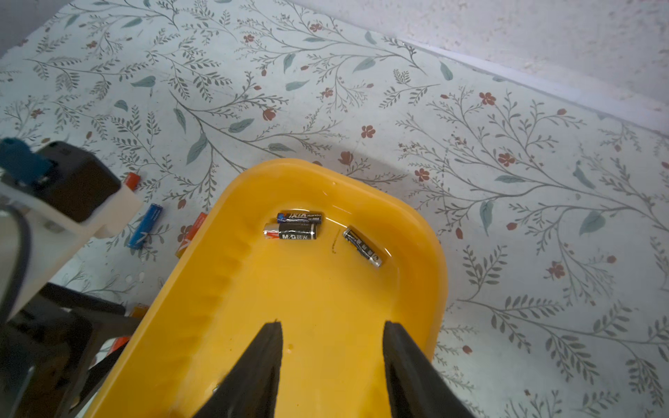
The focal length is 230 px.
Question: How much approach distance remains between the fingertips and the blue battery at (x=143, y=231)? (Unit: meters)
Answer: 0.127 m ahead.

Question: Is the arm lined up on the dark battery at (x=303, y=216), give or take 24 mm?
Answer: No

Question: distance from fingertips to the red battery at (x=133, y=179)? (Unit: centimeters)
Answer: Approximately 27.1 cm.

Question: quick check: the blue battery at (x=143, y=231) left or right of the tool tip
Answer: Confirmed: left.

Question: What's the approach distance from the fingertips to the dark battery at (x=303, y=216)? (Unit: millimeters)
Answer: The dark battery at (x=303, y=216) is 129 mm ahead.

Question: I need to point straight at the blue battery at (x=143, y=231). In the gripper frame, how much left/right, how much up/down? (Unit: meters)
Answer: It's 0.184 m to the left and 0.035 m down in the gripper's frame.

